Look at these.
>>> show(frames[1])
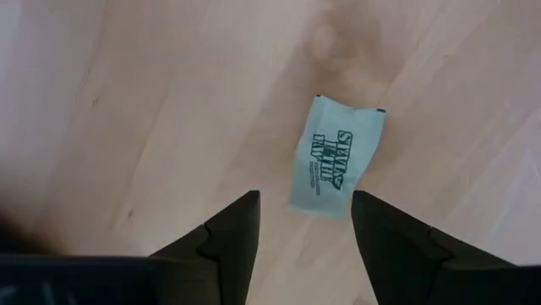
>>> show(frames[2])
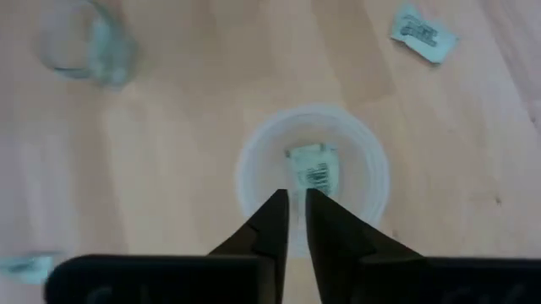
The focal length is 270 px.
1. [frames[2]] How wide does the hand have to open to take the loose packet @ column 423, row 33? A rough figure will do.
3 cm
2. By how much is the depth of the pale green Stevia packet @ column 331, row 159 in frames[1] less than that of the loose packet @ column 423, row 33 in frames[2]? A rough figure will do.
11 cm
